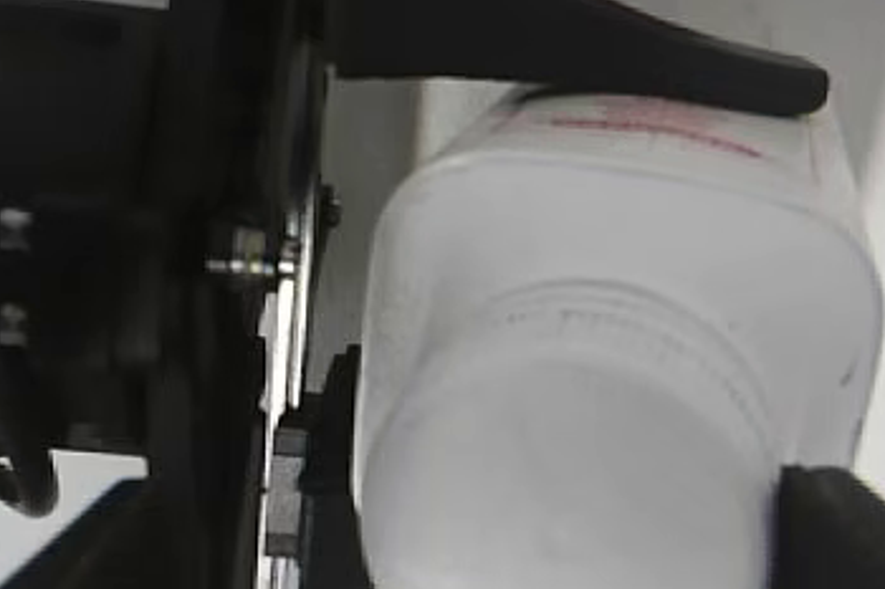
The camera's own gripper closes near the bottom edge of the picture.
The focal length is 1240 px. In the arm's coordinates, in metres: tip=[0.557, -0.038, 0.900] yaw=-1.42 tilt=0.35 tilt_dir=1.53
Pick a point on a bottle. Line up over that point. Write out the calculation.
Bottle: at (689, 190)
Going straight down, the gripper lands at: (479, 567)
Error right in the image ~ 0.013 m
Error up in the image ~ 0.030 m
Image right, in the arm's axes = (cos(yaw), sin(yaw)) = (cos(-1.42), sin(-1.42)) = (0.150, -0.989)
Image up, in the arm's axes = (-sin(yaw), cos(yaw)) = (0.989, 0.150)
Move = error right * image right + error up * image up = 0.013 * (0.150, -0.989) + 0.030 * (0.989, 0.150) = (0.032, -0.008) m
Target = tip + move = (0.557, -0.038) + (0.032, -0.008) = (0.589, -0.046) m
Distance to move = sqrt(0.032**2 + (-0.008)**2) = 0.033 m
Already lined up (within 0.02 m)? 0.033 >= 0.02, so no
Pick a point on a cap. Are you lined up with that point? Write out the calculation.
Cap: at (562, 509)
Going straight down, the gripper lands at: (479, 567)
Error right in the image ~ 0.008 m
Error up in the image ~ 0.007 m
Image right, in the arm's axes = (cos(yaw), sin(yaw)) = (cos(-1.42), sin(-1.42)) = (0.150, -0.989)
Image up, in the arm's axes = (-sin(yaw), cos(yaw)) = (0.989, 0.150)
Move = error right * image right + error up * image up = 0.008 * (0.150, -0.989) + 0.007 * (0.989, 0.150) = (0.008, -0.007) m
Target = tip + move = (0.557, -0.038) + (0.008, -0.007) = (0.565, -0.045) m
Distance to move = sqrt(0.008**2 + (-0.007)**2) = 0.011 m
Lined up (within 0.02 m)? 0.011 < 0.02, so yes
